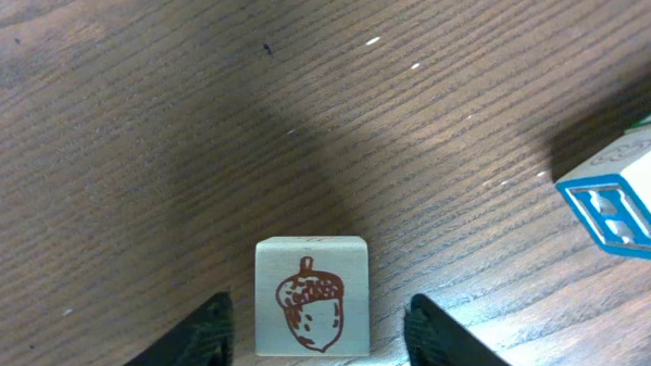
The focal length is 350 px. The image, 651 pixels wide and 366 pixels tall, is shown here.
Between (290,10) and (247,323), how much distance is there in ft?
0.37

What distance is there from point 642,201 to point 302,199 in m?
0.10

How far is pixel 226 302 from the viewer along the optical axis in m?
0.09

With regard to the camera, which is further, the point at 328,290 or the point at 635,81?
the point at 635,81

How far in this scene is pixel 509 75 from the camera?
0.13 meters

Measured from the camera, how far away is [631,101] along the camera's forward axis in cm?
12.8

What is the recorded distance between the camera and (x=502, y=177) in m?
0.12

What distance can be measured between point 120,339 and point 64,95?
0.09m

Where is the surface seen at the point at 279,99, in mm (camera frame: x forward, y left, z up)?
(128, 17, 30)

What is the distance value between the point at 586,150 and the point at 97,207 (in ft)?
0.58

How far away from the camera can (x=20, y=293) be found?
12.2 centimetres

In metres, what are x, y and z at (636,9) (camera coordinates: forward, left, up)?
(0.131, -0.114, 0.064)

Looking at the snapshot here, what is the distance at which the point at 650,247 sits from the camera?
10.1 centimetres

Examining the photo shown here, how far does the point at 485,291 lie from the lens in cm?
12.2

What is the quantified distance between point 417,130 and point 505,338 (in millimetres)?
78

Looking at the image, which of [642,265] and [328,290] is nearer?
[328,290]

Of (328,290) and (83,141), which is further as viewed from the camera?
(83,141)

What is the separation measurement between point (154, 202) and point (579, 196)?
144 millimetres

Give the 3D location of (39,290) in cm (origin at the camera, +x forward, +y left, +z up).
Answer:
(12.2, 10.2, -3.8)

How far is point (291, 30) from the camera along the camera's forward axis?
0.427ft

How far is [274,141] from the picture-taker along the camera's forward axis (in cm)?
12.7
